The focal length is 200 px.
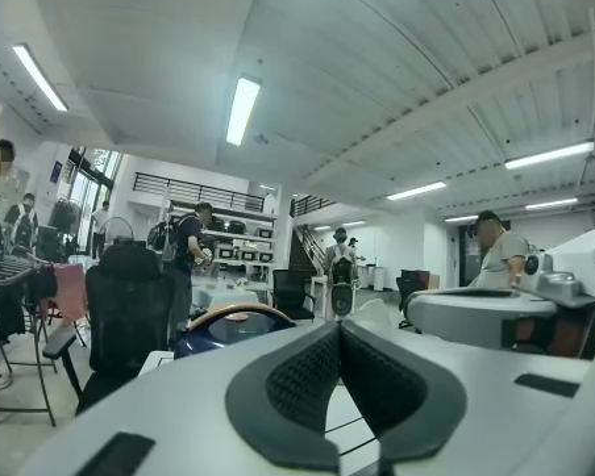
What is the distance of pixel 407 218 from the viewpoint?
4.472 metres

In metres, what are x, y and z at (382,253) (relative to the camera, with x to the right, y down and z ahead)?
(2.263, 0.430, 4.994)

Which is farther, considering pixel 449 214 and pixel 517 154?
pixel 449 214

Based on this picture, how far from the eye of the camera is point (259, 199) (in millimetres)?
9043

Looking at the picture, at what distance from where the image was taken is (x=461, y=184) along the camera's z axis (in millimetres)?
2915

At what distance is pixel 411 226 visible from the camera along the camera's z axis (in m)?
4.380

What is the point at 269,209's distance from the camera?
8.709m

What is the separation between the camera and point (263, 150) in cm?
310.4

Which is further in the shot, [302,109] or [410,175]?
[410,175]

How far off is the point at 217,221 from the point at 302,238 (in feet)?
12.901

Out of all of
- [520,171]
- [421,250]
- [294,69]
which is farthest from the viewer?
[421,250]

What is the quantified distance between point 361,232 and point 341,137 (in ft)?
11.442

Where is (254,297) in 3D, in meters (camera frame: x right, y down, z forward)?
(-0.567, 0.777, 2.581)

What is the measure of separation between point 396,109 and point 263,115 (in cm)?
157.7

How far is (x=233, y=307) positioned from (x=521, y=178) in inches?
183.70

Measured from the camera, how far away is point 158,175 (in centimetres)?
655.9

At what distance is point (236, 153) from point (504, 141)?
4.143m

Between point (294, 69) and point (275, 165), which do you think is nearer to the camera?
point (294, 69)

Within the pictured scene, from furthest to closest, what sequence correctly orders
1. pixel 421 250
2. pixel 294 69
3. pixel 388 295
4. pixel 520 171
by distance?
1. pixel 388 295
2. pixel 421 250
3. pixel 520 171
4. pixel 294 69

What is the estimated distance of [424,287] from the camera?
8.239ft

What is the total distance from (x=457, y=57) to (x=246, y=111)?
1.936m

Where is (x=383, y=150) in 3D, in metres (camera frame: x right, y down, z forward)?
(1.243, -1.311, 2.582)

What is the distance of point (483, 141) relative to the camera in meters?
1.716
